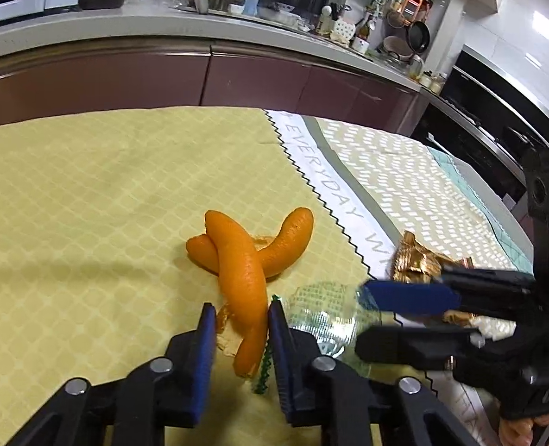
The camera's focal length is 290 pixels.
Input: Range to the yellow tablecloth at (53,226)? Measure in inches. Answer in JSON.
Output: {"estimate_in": 5.1}
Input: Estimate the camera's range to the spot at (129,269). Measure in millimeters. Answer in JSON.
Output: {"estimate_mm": 133}
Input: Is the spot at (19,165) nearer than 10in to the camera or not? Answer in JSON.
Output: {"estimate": true}
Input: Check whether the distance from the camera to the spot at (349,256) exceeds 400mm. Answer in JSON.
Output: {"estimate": false}
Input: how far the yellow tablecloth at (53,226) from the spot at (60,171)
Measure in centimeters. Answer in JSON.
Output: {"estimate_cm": 5.6}
